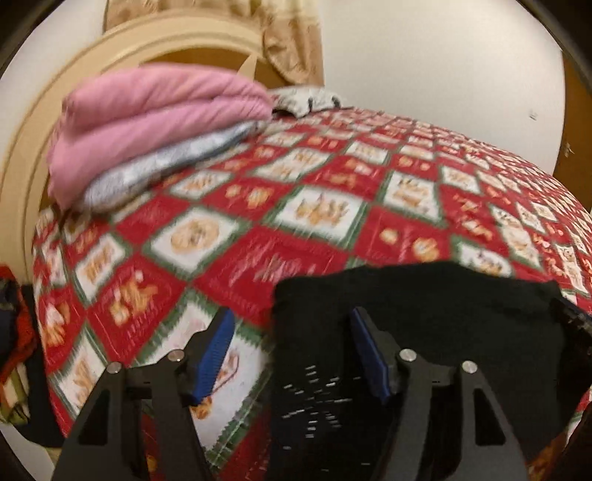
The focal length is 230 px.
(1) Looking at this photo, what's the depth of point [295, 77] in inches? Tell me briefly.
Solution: From the lens, point [295, 77] is about 42.0 inches away.
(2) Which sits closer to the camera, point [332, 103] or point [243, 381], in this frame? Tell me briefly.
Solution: In the comparison between point [332, 103] and point [243, 381], the closer to the camera is point [243, 381].
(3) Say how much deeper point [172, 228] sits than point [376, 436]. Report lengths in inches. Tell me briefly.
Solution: The difference in camera distance, point [172, 228] minus point [376, 436], is 6.4 inches.
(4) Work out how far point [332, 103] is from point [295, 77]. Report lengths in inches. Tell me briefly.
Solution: Straight-line distance, point [332, 103] to point [295, 77]: 15.9 inches.
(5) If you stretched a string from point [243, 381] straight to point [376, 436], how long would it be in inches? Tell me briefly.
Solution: Going straight from point [243, 381] to point [376, 436] covers 3.1 inches.
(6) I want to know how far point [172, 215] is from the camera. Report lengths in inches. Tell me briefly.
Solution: From the lens, point [172, 215] is about 9.8 inches away.
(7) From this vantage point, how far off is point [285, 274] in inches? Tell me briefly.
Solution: Point [285, 274] sits 6.8 inches from the camera.
